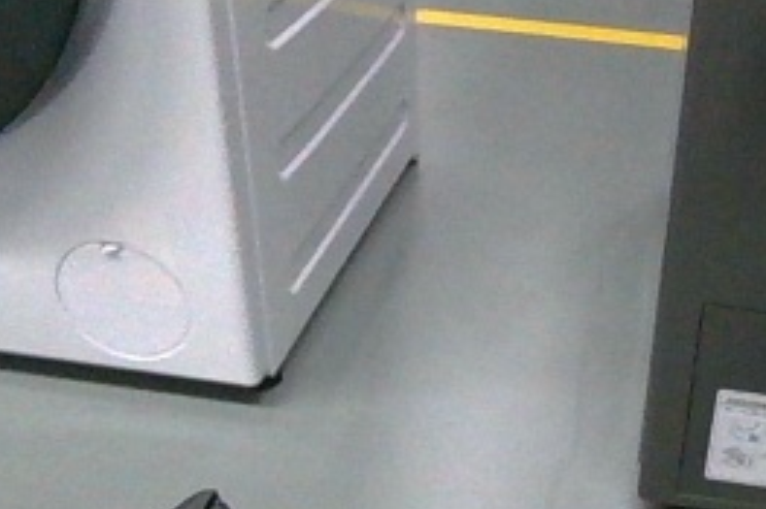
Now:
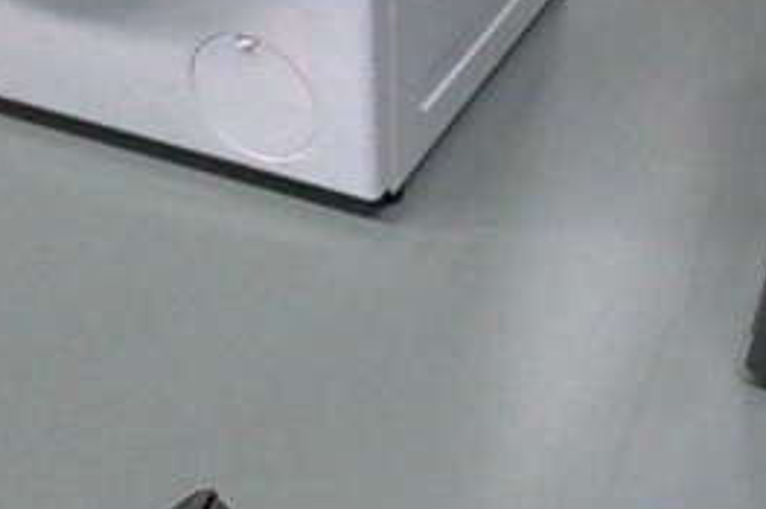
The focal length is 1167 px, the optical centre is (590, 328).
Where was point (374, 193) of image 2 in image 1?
[253, 379]
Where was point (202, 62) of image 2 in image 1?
[67, 272]
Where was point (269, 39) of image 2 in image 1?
[133, 242]
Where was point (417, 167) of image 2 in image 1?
[294, 347]
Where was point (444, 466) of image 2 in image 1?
out of view
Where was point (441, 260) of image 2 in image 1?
[327, 434]
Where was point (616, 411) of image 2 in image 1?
out of view
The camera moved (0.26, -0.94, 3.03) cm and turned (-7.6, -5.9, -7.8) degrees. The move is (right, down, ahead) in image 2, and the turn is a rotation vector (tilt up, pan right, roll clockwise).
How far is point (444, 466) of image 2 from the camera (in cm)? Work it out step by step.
Match in image 1: out of view, so can't triangulate
Depth by eye ≈ 78.9 cm
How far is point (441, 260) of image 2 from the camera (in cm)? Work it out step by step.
Match in image 1: (327, 434)
Lens distortion: small
Corrected for the turn = (327, 434) rotated by (7.6, 5.9, 7.8) degrees = (450, 251)
Shift in x = 450 - 441 = 9 px, too small to triangulate
Depth by eye ≈ 95.3 cm
